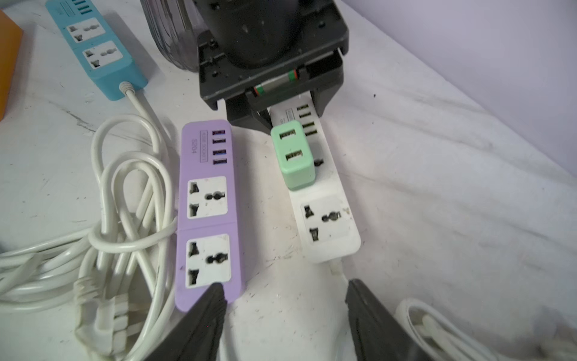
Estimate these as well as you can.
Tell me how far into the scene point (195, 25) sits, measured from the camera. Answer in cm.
23.5 centimetres
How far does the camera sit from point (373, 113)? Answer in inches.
10.8 inches
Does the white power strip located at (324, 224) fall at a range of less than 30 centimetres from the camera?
yes
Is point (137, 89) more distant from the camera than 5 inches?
yes
